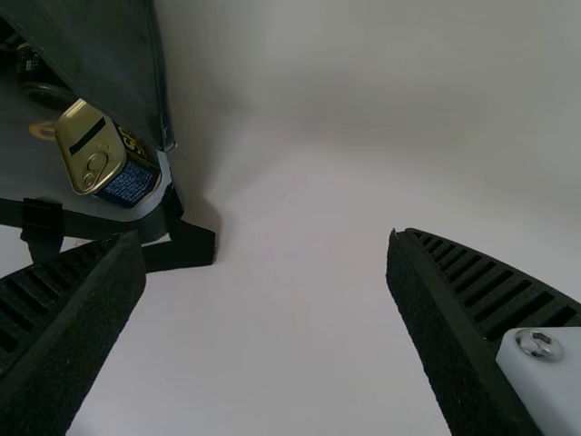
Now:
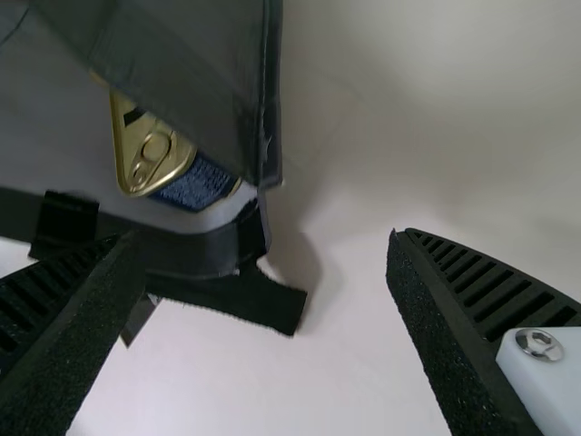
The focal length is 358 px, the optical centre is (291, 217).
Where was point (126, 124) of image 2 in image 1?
[72, 154]
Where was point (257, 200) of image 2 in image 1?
[172, 183]
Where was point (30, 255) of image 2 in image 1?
[22, 238]
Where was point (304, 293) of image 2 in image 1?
[213, 234]
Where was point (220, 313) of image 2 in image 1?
[161, 272]
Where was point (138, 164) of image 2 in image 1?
[87, 175]
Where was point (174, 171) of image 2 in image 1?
[113, 171]
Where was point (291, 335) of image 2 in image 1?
[210, 264]
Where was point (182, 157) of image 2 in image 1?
[117, 161]
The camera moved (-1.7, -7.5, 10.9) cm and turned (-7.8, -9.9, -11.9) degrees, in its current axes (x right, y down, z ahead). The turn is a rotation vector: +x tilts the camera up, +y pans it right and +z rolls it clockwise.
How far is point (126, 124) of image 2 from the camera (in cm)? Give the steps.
In image 1: (72, 154)
Lens distortion: small
Without the rotation = (72, 154) rotated by (7.8, 9.9, 11.9) degrees = (164, 73)
Shift in y = 73 - 124 = -51 px
Pixels from centre = 73 - 217 = -144 px
Depth = (focal length * move down - pixels from centre * move ahead) / shift = (358 * (-7.5) - (-144) * 10.9) / (-51) = (-2685 - (-1569.6)) / (-51) = -1115.4 / (-51) = 21.9 cm
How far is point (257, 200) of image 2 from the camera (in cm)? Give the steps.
In image 1: (172, 183)
Lens distortion: small
Without the rotation = (172, 183) rotated by (7.8, 9.9, 11.9) degrees = (249, 118)
Shift in y = 118 - 200 = -82 px
Pixels from centre = 118 - 217 = -99 px
Depth = (focal length * move down - pixels from centre * move ahead) / shift = (358 * (-7.5) - (-99) * 10.9) / (-82) = (-2685 - (-1079.1)) / (-82) = -1605.9 / (-82) = 19.6 cm
